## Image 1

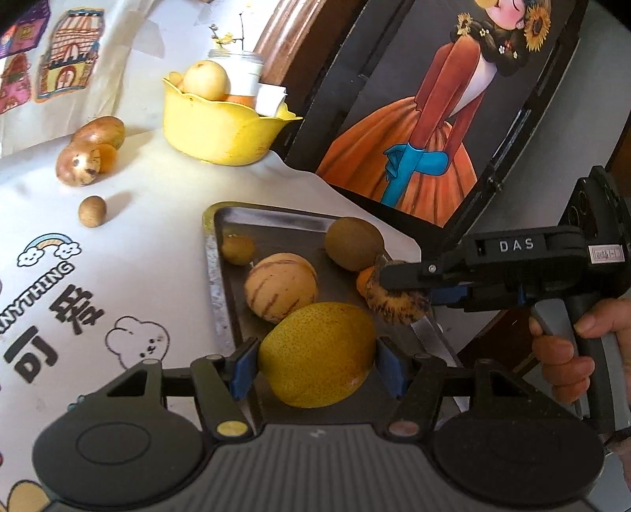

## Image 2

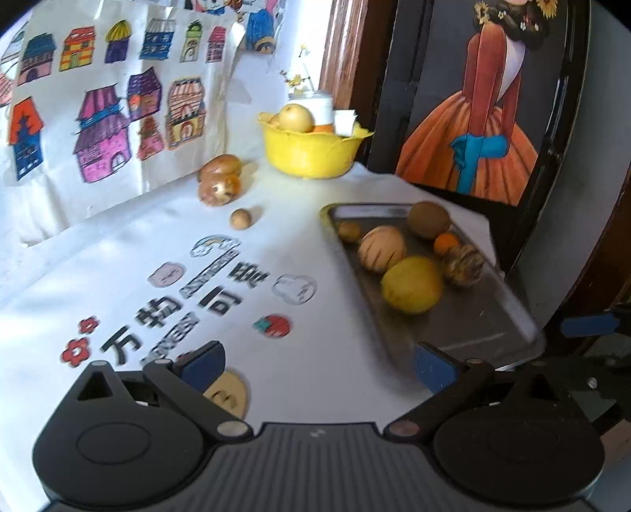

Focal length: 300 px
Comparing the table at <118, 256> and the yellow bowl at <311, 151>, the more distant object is the yellow bowl.
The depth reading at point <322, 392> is 200 millimetres.
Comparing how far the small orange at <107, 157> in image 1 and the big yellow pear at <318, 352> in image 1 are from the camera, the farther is the small orange.
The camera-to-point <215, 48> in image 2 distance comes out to 323 millimetres.
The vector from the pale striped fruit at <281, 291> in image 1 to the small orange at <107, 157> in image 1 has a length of 252 millimetres.
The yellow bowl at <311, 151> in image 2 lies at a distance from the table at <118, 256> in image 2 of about 330 millimetres.
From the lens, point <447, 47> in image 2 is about 591 millimetres away.
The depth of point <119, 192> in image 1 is 238 millimetres.
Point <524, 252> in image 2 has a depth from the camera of 1300 millimetres.
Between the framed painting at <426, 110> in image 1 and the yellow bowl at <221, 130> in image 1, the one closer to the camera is the yellow bowl.
